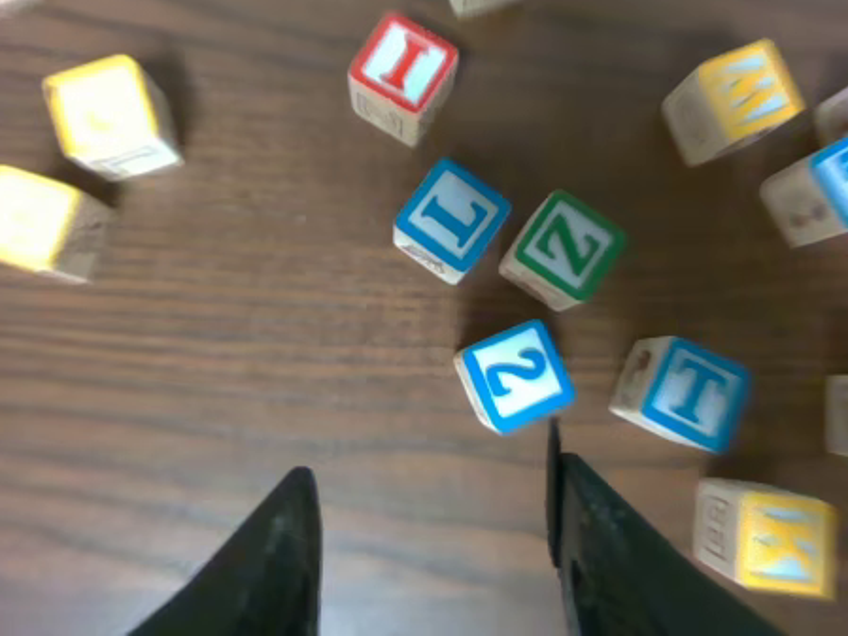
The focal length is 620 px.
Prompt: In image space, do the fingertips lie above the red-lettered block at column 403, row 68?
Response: No.

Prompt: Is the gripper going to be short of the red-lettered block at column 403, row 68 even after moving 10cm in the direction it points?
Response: Yes

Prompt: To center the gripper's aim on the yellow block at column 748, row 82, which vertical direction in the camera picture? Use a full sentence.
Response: For the fingers to point right at the yellow block at column 748, row 82, the wrist-cam view says move up.

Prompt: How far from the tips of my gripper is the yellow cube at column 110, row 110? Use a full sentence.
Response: The distance from the fingertips to the yellow cube at column 110, row 110 is 18cm.

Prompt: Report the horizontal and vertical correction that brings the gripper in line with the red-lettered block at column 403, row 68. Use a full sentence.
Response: Before approaching the red-lettered block at column 403, row 68, the arm must first move 1cm to the left and 5cm up.

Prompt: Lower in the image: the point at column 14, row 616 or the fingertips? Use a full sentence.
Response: In the image, the point at column 14, row 616 appears lower than the fingertips.

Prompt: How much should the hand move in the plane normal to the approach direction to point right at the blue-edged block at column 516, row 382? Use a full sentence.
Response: In the gripper's own frame, pointing the fingers straight at the blue-edged block at column 516, row 382 calls for a shift of 3cm to the right and 4cm down.

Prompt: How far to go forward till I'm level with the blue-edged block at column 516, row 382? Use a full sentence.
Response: Depth-wise, along the approach, the blue-edged block at column 516, row 382 lies in front of the fingers by 10cm.

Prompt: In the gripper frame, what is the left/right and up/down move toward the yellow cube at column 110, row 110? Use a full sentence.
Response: Aligning the claw with the yellow cube at column 110, row 110 in gripper coordinates takes 11cm to the left and 4cm up.

